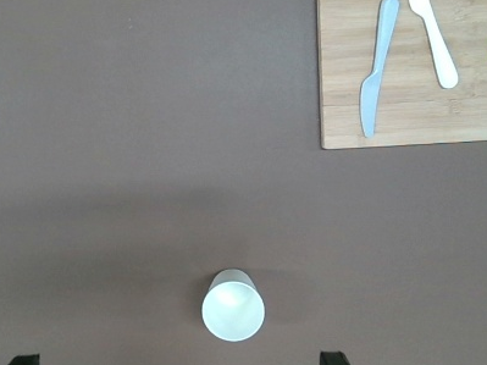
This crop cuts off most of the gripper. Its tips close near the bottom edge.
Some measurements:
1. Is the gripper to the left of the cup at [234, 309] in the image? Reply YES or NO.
YES.
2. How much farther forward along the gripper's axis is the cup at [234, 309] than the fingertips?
Approx. 15.9 in.
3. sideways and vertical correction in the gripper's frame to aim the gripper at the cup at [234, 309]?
Right 1.7 in, down 5.4 in.
